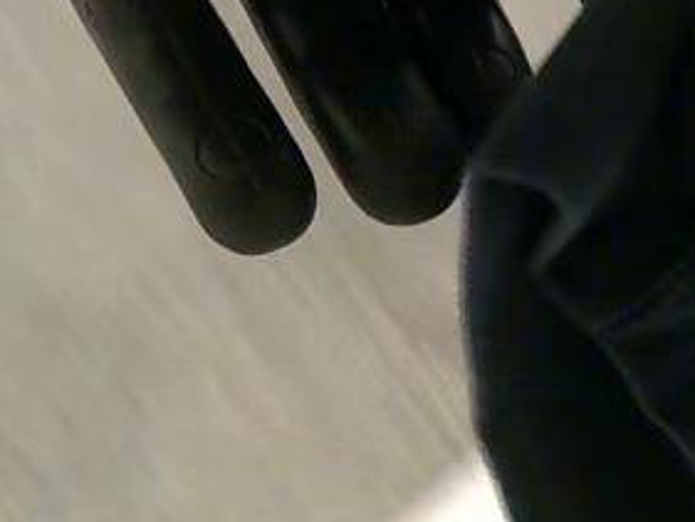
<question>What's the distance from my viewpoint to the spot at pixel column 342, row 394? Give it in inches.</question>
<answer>28.6 in.</answer>
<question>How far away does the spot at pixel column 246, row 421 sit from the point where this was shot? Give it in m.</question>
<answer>0.711 m.</answer>
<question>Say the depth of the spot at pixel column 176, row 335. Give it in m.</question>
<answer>0.701 m.</answer>
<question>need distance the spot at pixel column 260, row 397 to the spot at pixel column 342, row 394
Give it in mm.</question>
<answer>59 mm.</answer>
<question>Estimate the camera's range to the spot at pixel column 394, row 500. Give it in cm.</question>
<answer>73.6 cm.</answer>
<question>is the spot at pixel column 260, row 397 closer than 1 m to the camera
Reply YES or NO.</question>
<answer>YES.</answer>
